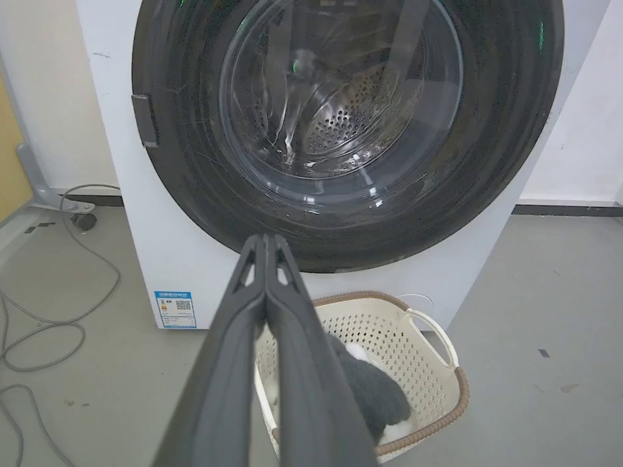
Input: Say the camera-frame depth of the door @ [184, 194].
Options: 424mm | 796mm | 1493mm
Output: 424mm
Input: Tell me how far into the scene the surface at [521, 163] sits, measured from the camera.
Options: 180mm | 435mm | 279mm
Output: 435mm
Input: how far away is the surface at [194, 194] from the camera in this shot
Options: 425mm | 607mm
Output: 425mm
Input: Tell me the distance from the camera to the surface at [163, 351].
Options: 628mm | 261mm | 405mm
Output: 628mm
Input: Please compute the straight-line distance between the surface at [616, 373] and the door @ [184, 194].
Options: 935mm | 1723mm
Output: 935mm
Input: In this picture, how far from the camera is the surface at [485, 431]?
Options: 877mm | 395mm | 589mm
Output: 589mm
